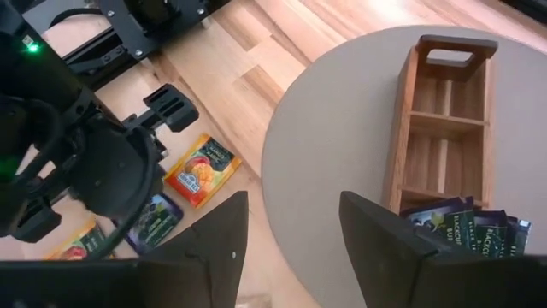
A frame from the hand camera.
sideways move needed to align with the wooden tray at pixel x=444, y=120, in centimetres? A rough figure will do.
15 centimetres right
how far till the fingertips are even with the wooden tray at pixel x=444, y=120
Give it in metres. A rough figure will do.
0.16 metres
